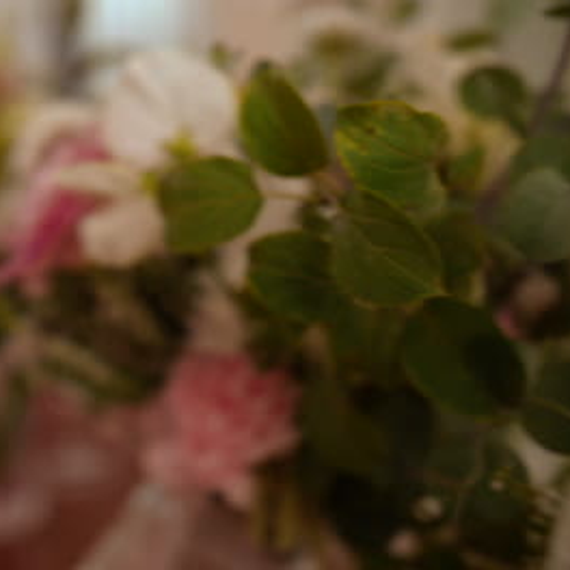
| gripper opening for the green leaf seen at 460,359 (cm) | 4.3 |
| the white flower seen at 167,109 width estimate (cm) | 4.8 |
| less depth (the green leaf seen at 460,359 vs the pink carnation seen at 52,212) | green leaf |
